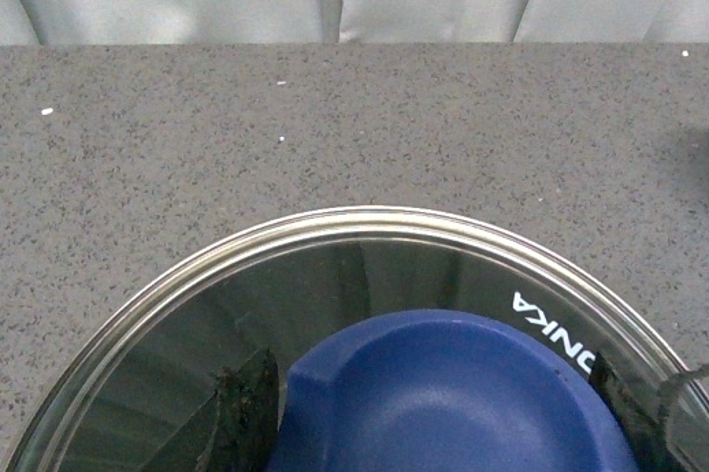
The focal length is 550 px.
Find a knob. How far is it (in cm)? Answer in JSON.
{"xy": [438, 469], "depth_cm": 8.3}
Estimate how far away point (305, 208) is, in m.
0.287
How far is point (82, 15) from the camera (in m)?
0.348
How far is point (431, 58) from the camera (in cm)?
36.7
